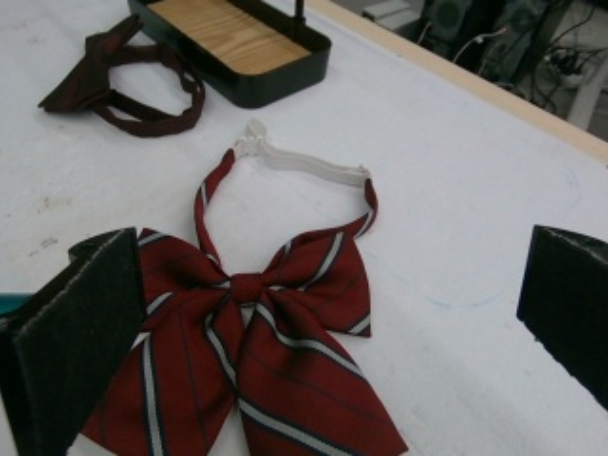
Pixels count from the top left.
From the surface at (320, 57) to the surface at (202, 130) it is 11.3 centimeters.
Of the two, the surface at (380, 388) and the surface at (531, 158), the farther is the surface at (531, 158).
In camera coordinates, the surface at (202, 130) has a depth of 30.3 centimeters.
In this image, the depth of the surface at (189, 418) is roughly 17.0 centimeters.
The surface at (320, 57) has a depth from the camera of 33.3 centimeters.
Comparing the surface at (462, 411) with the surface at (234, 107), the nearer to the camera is the surface at (462, 411).
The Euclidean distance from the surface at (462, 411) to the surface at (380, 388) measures 3.8 centimeters.
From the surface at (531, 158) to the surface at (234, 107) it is 22.9 centimeters.
